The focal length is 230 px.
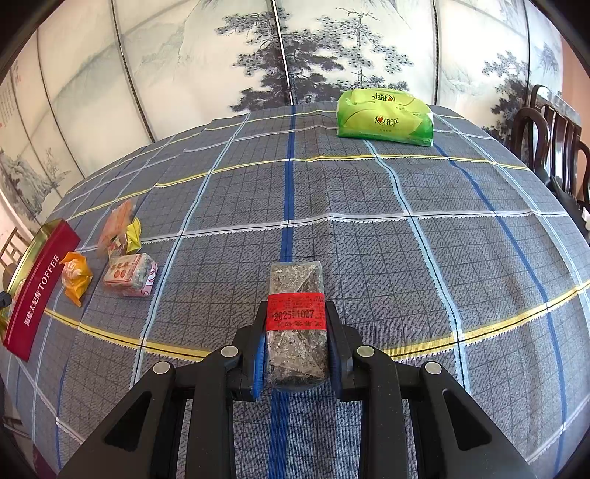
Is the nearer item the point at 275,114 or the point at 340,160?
the point at 340,160

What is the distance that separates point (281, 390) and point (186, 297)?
99 millimetres

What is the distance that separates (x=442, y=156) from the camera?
0.23m

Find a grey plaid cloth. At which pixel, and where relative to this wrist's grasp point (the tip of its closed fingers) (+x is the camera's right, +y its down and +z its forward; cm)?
(369, 239), offset (5.3, -4.4, 3.2)

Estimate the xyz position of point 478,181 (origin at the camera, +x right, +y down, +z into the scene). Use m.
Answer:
(0.212, -0.080, 0.193)

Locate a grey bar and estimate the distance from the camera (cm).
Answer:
[296,332], 9.4 cm

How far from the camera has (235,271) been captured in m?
0.16

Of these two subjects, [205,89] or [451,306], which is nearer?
[451,306]

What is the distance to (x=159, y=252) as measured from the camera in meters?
0.19

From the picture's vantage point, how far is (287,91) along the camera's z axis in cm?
52.7

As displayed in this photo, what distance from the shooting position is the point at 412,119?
0.23m

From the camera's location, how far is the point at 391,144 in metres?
0.26

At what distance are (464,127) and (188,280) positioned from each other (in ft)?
1.70

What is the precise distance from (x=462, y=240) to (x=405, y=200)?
6.3cm

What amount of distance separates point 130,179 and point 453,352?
516mm

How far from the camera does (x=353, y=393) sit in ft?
0.21

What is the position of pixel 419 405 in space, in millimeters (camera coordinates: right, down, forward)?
(42, 53, 55)

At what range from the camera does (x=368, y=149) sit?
0.833 ft

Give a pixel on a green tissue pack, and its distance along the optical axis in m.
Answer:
(383,118), 0.240 m
